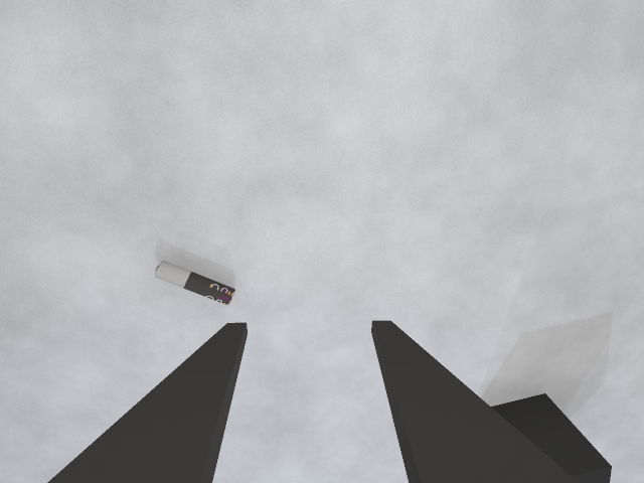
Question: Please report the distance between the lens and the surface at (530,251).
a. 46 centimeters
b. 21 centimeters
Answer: b

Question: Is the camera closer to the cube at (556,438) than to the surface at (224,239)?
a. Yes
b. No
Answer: b

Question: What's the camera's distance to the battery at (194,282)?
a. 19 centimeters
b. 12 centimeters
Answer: a

